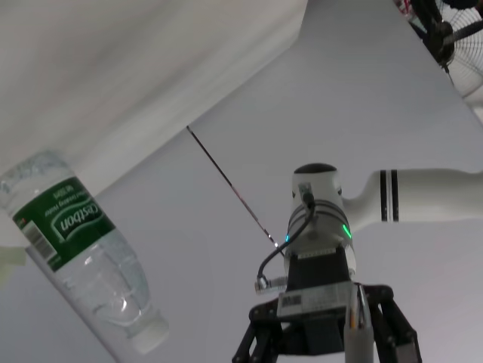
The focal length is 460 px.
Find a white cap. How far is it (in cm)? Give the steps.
Location: (155, 333)
Endpoints: (144, 328), (160, 344)
Span in pixels = √((160 - 144)² + (344 - 328)²) = 23 px
Physical span ≈ 1.8 cm
Depth = focal length · physical span / span in pixels = 460 · 1.8 / 23 = 36.0 cm
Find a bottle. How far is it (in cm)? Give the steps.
Location: (69, 232)
Endpoints: (15, 167), (155, 346)
Span in pixels = √((155 - 15)² + (346 - 167)²) = 227 px
Physical span ≈ 17.7 cm
Depth = focal length · physical span / span in pixels = 460 · 17.7 / 227 = 35.9 cm
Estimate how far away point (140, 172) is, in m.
0.82
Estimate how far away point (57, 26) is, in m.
0.21
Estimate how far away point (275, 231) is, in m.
0.81
